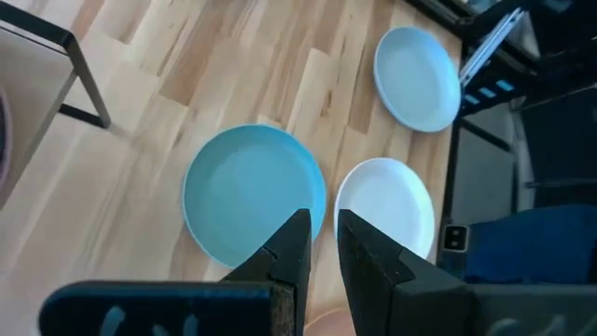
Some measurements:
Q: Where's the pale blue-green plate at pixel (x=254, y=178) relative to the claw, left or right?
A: left
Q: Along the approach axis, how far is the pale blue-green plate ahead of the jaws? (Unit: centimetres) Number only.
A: 27.8
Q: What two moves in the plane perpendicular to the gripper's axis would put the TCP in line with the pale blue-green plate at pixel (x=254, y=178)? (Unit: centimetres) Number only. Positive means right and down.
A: (-7.3, 9.2)
